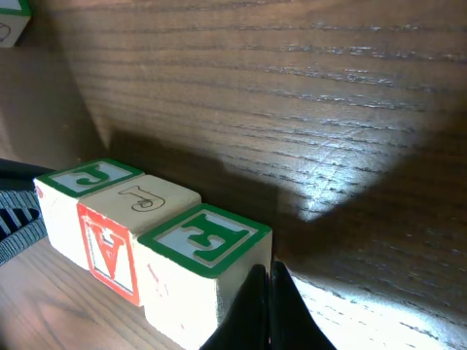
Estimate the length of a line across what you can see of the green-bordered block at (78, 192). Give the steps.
True size ≈ 3.7 cm
Opposite edges: (50, 242), (98, 159)
Apparent size = √((98 − 50)² + (242 − 159)²) = 96 px
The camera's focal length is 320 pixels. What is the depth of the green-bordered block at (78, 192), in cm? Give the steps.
Distance from the camera = focal length × true size / apparent size = 320 × 3.7 / 96 = 12.3 cm
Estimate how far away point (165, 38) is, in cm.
10.4
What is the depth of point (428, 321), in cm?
8.1
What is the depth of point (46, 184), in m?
0.114
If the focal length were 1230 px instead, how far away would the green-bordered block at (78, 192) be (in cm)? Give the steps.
Distance from the camera = focal length × true size / apparent size = 1230 × 3.7 / 96 = 47.4 cm
